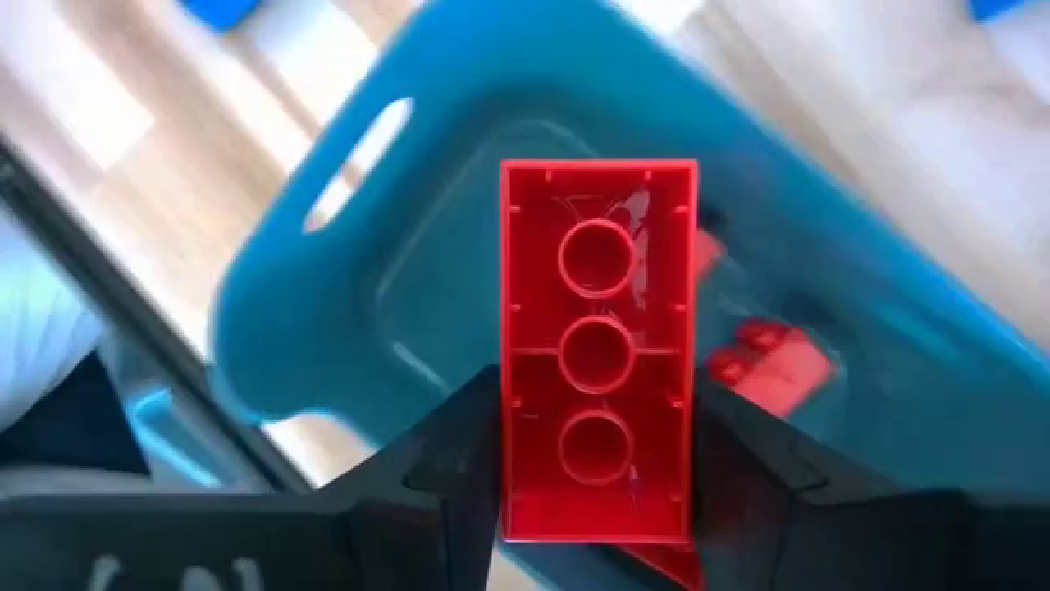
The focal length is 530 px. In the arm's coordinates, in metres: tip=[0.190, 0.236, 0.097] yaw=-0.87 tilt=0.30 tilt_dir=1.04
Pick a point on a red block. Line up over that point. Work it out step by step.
Red block: pixel (588, 442)
Going straight down, the gripper lands at: (583, 389)
Gap right in the picture ≈ 0.001 m
Gap up in the picture ≈ -0.003 m
Picture right, in the arm's axes = (cos(yaw), sin(yaw)) = (cos(-0.87), sin(-0.87)) = (0.645, -0.764)
Picture up, in the arm's axes = (-sin(yaw), cos(yaw)) = (0.764, 0.645)
Move = gap right × picture right + gap up × picture up = 0.001 × (0.645, -0.764) + (-0.003) × (0.764, 0.645) = (-0.002, -0.003) m
Goal = tip + move = (0.190, 0.236) + (-0.002, -0.003) = (0.188, 0.233) m
Distance to move = √((-0.002)² + (-0.003)²) = 0.004 m
Lined up before moving (within 0.02 m)? 0.004 < 0.02, so yes
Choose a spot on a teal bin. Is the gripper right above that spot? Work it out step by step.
Teal bin: pixel (358, 319)
Going straight down, the gripper lands at: (583, 389)
Gap right in the picture ≈ -0.086 m
Gap up in the picture ≈ 0.003 m
Picture right, in the arm's axes = (cos(yaw), sin(yaw)) = (cos(-0.87), sin(-0.87)) = (0.645, -0.764)
Picture up, in the arm's axes = (-sin(yaw), cos(yaw)) = (0.764, 0.645)
Move = gap right × picture right + gap up × picture up = -0.086 × (0.645, -0.764) + 0.003 × (0.764, 0.645) = (-0.053, 0.068) m
Goal = tip + move = (0.190, 0.236) + (-0.053, 0.068) = (0.137, 0.304) m
Distance to move = √((-0.053)² + 0.068²) = 0.086 m
Lined up (within 0.02 m)? 0.086 ≥ 0.02, so no
